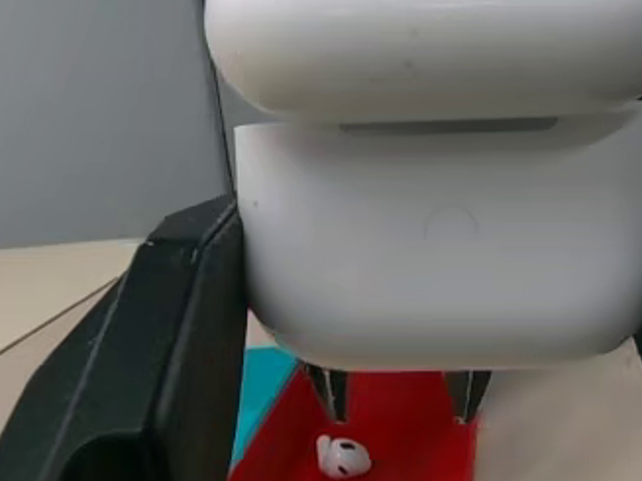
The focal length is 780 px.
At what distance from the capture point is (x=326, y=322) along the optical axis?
0.287ft

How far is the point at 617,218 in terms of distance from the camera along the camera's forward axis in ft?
0.27

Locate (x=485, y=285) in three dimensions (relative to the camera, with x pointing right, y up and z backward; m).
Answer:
(0.018, -0.005, -0.085)

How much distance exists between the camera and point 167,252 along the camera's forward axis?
0.267 feet

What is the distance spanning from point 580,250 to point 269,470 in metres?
0.23

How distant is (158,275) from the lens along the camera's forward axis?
0.08 metres

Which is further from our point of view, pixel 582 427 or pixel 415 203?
pixel 582 427

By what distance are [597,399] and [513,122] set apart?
268 millimetres

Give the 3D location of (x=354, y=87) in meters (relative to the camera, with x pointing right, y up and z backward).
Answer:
(0.003, 0.015, -0.076)

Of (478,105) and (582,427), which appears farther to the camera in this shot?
(582,427)

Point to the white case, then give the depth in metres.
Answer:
(448, 238), 0.085 metres

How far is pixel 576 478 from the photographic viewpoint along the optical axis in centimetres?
27.0

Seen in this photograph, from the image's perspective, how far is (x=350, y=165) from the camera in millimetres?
85

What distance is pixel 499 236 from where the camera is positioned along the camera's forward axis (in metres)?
0.08

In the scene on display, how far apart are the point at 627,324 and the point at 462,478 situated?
0.21m

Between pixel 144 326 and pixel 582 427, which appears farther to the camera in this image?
pixel 582 427

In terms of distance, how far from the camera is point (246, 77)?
0.08m
